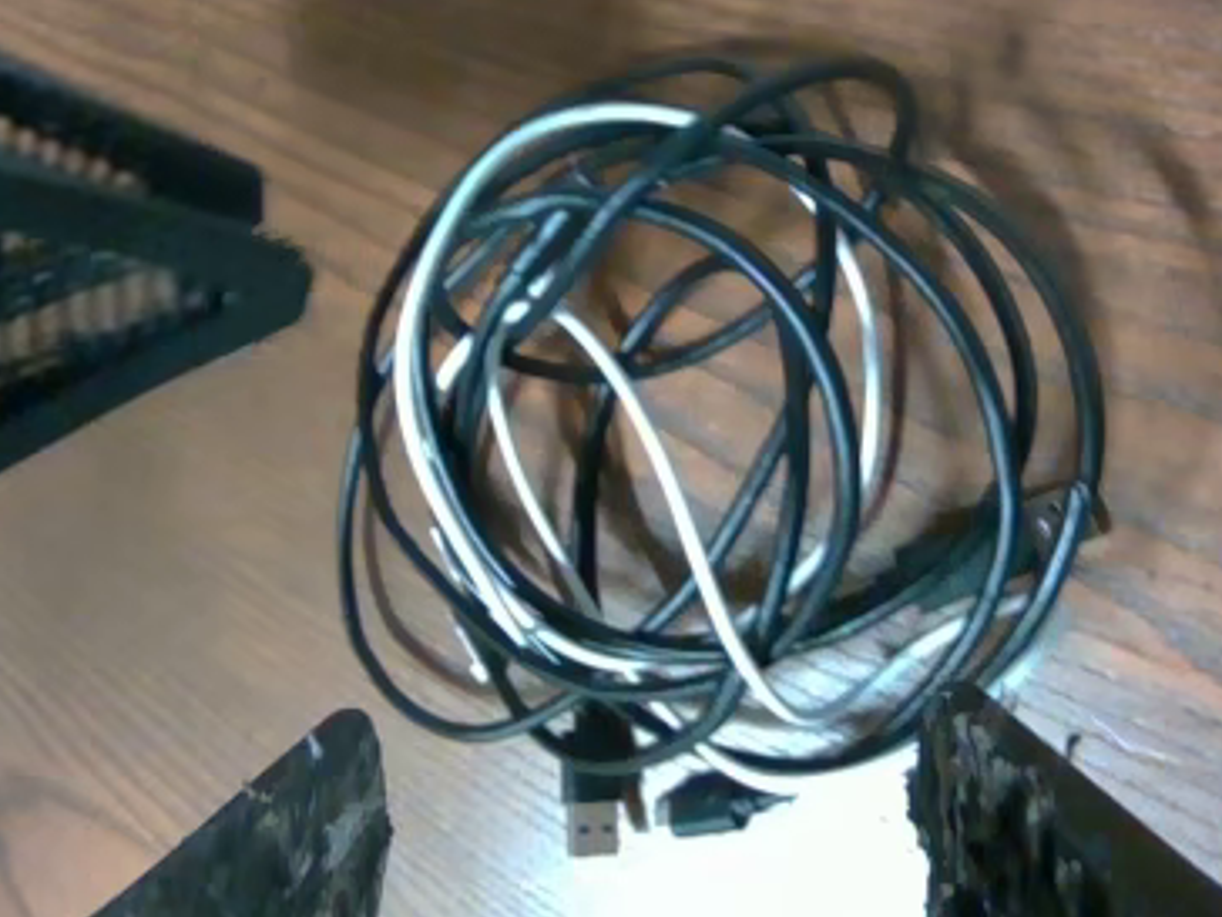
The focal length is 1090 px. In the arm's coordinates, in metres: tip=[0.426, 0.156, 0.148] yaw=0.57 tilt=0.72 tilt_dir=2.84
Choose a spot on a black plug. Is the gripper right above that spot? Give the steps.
Black plug: pixel (713, 801)
Spot straight below the gripper: (957, 652)
Gap right in the picture ≈ -0.061 m
Gap up in the picture ≈ -0.039 m
Picture right, in the arm's axes = (cos(yaw), sin(yaw)) = (cos(0.57), sin(0.57)) = (0.842, 0.540)
Picture up, in the arm's axes = (-sin(yaw), cos(yaw)) = (-0.540, 0.842)
Move = gap right · picture right + gap up · picture up = -0.061 · (0.842, 0.540) + (-0.039) · (-0.540, 0.842) = (-0.030, -0.066) m
Goal = tip + move = (0.426, 0.156) + (-0.030, -0.066) = (0.396, 0.090) m
Distance to move = √((-0.030)² + (-0.066)²) = 0.072 m
Lined up (within 0.02 m)? 0.072 ≥ 0.02, so no
